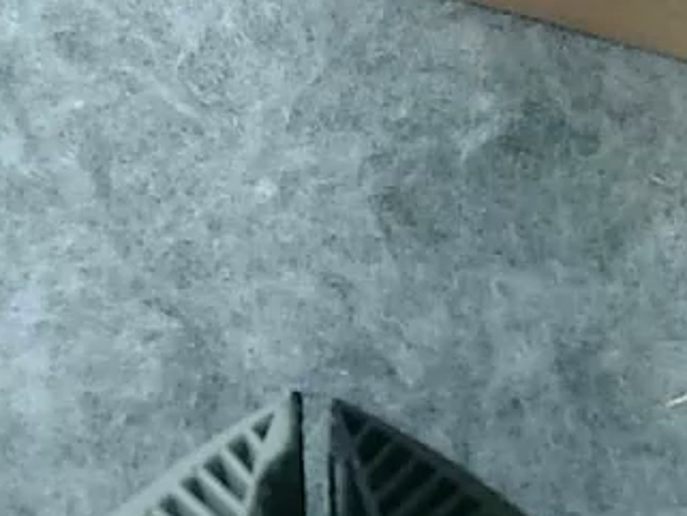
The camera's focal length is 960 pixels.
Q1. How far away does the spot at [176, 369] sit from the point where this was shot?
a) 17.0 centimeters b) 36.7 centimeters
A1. a)

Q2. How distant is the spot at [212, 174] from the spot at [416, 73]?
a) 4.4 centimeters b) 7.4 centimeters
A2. a)

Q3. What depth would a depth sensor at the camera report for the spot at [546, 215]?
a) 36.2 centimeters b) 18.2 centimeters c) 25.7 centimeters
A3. b)

